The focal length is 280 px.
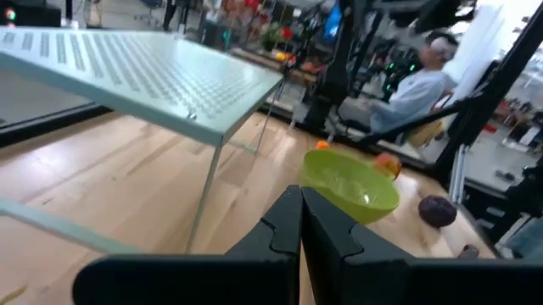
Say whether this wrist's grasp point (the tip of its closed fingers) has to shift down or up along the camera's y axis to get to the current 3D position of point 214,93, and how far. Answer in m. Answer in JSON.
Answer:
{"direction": "up", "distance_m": 0.079}

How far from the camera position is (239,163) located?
0.478m

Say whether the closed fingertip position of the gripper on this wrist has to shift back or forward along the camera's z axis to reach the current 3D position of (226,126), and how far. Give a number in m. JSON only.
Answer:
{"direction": "forward", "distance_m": 0.096}

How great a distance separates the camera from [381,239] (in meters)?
0.065

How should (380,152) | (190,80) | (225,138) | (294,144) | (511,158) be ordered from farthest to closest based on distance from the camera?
(511,158), (380,152), (294,144), (190,80), (225,138)

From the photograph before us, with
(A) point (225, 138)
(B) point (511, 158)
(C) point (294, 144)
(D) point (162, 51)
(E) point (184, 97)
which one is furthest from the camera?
(B) point (511, 158)

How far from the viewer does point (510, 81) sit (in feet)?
2.174

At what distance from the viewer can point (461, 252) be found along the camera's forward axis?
44.4 cm

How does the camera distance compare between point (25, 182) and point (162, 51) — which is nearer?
point (25, 182)

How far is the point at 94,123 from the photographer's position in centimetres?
43.5

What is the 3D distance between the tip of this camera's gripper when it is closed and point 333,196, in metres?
0.247

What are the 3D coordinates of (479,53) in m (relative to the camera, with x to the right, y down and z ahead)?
(2.198, -1.086, 2.898)

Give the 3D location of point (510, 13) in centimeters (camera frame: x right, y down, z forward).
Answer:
(236.4, -141.6, 272.2)

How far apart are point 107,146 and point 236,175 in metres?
0.192

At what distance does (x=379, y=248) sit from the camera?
6.1cm

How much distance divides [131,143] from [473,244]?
608mm

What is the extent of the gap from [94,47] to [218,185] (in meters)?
0.222

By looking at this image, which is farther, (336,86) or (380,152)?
(380,152)

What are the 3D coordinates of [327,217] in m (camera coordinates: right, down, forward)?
(0.015, 0.017, 0.078)

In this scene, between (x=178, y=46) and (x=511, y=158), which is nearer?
(x=178, y=46)

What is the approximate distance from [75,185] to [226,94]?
0.678 feet

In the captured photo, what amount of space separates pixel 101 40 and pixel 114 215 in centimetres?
19.4

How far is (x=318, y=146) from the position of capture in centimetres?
63.7

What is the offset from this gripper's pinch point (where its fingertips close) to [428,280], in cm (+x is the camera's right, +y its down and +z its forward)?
(1.0, -0.3, -7.4)

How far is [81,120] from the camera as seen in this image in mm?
429

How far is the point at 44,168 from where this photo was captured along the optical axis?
1.043 ft

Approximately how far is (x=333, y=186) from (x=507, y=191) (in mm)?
662
